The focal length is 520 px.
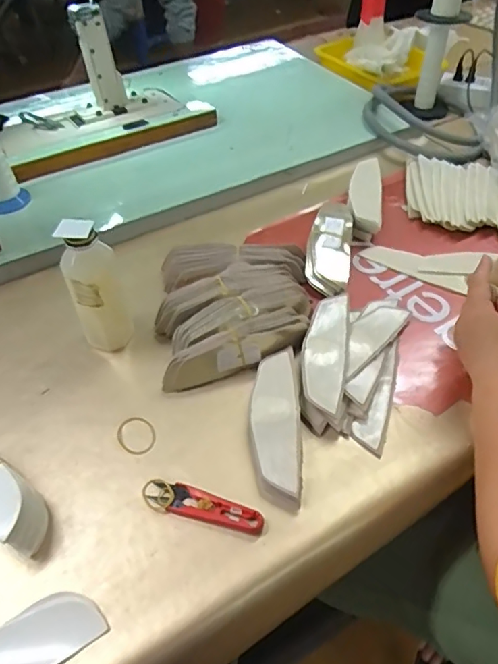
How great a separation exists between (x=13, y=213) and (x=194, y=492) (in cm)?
52.1

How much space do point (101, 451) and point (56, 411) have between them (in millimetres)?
77

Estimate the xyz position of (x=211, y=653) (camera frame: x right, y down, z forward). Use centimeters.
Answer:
(-3.4, 28.9, 46.7)

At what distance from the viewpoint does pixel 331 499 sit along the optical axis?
1.676ft

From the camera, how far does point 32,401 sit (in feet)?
1.91

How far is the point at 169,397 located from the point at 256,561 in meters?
0.20

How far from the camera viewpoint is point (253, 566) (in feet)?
1.56

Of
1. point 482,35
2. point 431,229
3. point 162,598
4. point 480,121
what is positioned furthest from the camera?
point 482,35

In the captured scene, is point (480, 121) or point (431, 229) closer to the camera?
point (431, 229)

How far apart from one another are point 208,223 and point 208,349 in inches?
11.08

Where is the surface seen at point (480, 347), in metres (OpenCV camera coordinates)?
(0.230, 0.016, 0.517)

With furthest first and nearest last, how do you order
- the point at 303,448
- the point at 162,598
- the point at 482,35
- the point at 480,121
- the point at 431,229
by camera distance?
1. the point at 482,35
2. the point at 480,121
3. the point at 431,229
4. the point at 303,448
5. the point at 162,598

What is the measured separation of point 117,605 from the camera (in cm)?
44.6

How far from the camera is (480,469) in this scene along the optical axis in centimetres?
48.2

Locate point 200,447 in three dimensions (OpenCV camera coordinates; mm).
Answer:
(-52, 125, 559)

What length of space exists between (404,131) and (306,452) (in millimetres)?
630

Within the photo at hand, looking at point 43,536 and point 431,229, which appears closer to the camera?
point 43,536

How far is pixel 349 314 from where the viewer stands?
0.63 m

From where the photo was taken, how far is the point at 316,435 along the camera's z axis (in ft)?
1.83

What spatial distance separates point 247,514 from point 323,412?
5.29 inches

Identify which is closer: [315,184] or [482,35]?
[315,184]

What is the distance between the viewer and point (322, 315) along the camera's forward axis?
2.056 feet

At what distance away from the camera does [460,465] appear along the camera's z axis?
1.717 ft
